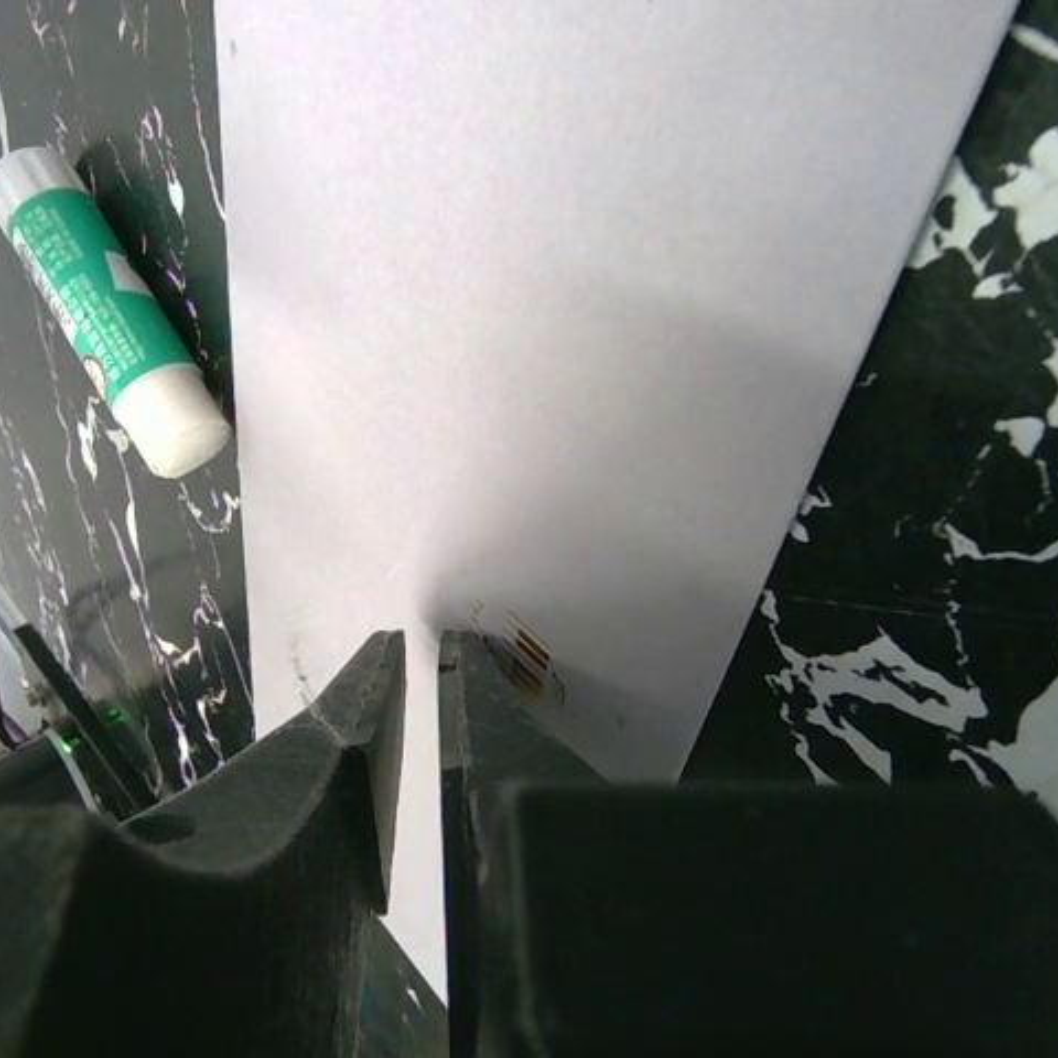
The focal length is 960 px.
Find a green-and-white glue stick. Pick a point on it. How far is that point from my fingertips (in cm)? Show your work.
Where the fingertips would meet: at (418, 652), depth ≈ 14.9 cm
Green-and-white glue stick: at (146, 375), depth ≈ 18.4 cm
Ahead = object depth - fingertip depth = 18.4 - 14.9 = 3.5 cm
Right of the fingertips ≈ -5.4 cm
Down from the fingertips ≈ -4.9 cm
Straight-line distance = √(ahead² + right² + down²) = √(3.5² + (-5.4)² + (-4.9)²) = 8.1 cm
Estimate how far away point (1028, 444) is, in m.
0.075
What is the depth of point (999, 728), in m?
0.087
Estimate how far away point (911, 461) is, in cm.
8.4
